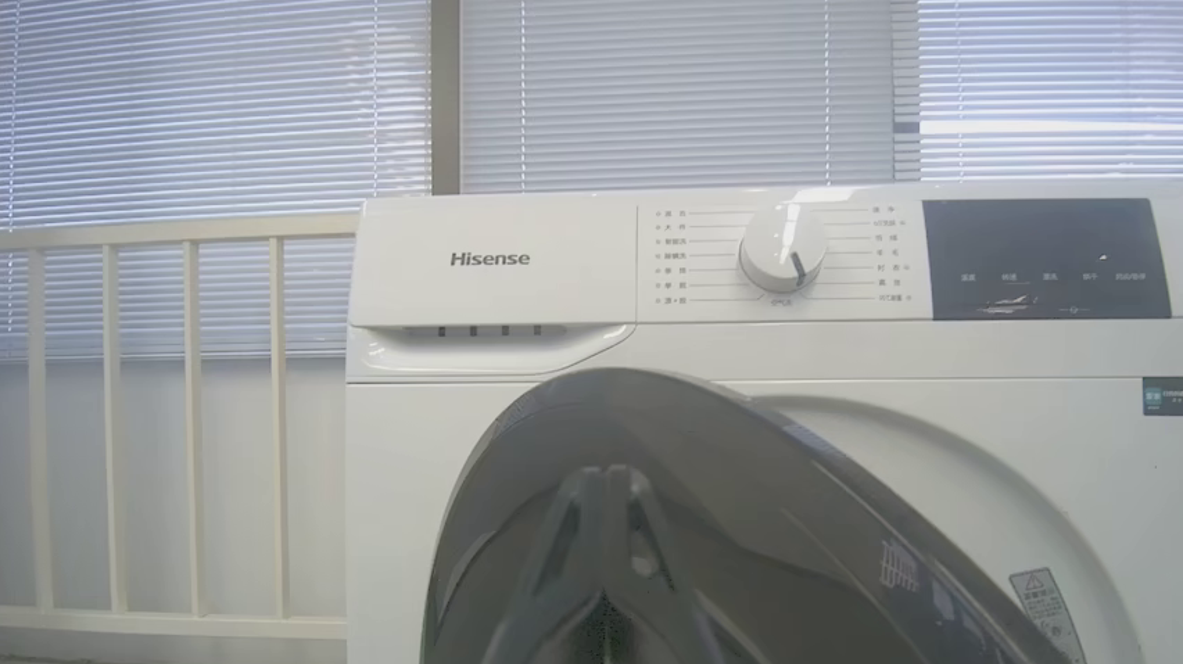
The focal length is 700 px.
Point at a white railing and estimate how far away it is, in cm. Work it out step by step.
Location: (17, 613)
Edges: (110, 226), (130, 633)
Size in pixels = sqrt((130 - 110)^2 + (633 - 226)^2) = 407 px
Actual size: about 69.5 cm
Depth = focal length * actual size / size in pixels = 700 * 69.5 / 407 = 119.5 cm
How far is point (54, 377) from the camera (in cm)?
122.0
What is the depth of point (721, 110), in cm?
121.0
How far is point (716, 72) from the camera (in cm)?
120.8
